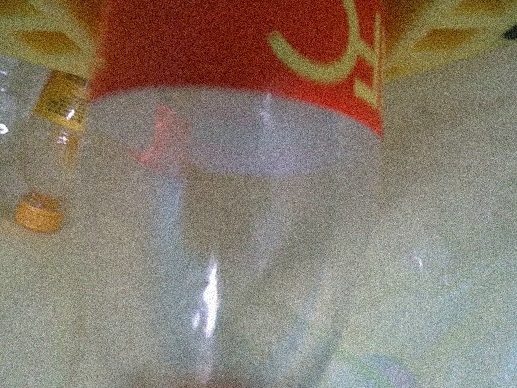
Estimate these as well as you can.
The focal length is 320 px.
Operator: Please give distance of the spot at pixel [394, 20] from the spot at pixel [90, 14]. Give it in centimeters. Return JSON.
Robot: {"value_cm": 6.0}
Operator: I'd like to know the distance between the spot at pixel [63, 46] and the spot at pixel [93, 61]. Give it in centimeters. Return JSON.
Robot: {"value_cm": 0.7}
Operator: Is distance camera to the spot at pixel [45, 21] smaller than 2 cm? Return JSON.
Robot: {"value": false}
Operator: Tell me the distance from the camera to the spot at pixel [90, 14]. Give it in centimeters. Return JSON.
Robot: {"value_cm": 6.1}
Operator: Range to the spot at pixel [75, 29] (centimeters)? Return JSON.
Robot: {"value_cm": 5.9}
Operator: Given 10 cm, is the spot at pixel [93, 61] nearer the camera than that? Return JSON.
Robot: {"value": true}
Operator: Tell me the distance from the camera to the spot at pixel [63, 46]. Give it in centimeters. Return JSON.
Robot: {"value_cm": 7.1}
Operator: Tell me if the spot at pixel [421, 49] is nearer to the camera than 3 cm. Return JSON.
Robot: {"value": false}
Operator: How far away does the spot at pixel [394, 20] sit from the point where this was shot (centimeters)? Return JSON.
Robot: {"value_cm": 6.3}
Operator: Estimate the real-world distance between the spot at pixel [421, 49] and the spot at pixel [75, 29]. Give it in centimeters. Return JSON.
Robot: {"value_cm": 7.2}
